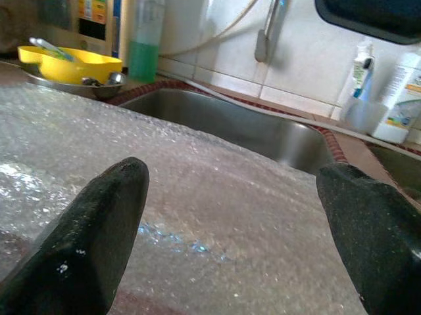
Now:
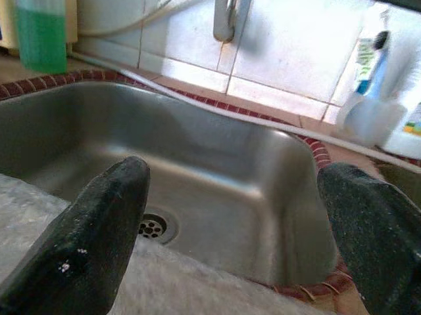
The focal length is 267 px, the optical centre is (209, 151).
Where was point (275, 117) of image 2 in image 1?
[296, 114]
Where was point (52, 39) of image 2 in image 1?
[151, 60]
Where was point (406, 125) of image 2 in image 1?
[388, 119]
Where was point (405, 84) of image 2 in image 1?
[387, 91]
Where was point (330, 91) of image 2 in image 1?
[335, 96]
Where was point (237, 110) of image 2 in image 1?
[270, 109]
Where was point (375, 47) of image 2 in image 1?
[364, 67]
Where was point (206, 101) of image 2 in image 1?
[247, 102]
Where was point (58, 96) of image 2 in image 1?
[152, 98]
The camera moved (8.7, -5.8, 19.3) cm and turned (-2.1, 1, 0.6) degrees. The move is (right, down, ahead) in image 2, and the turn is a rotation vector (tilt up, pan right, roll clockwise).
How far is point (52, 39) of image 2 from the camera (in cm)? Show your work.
In image 1: (151, 60)
Lens distortion: small
With the camera's turn undone = (151, 60) rotated by (2.1, -1, -0.6) degrees = (144, 49)
Shift in x = 144 - 52 = 92 px
Pixels from centre = 144 - 209 = -65 px
Depth = (focal length × move right - pixels from centre × move ahead) / shift = (267 × 8.7 - (-65) × 19.3) / 92 = (2322.9 - (-1254.5)) / 92 = 3577.4 / 92 = 38.9 cm
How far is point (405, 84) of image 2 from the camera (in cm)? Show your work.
In image 1: (387, 91)
Lens distortion: small
With the camera's turn undone = (387, 91) rotated by (2.1, -1, -0.6) degrees = (381, 80)
Shift in x = 381 - 405 = -24 px
Pixels from centre = 381 - 209 = 172 px
Depth = (focal length × move right - pixels from centre × move ahead) / shift = (267 × 8.7 - 172 × 19.3) / (-24) = (2322.9 - 3319.6) / (-24) = -996.7 / (-24) = 41.5 cm
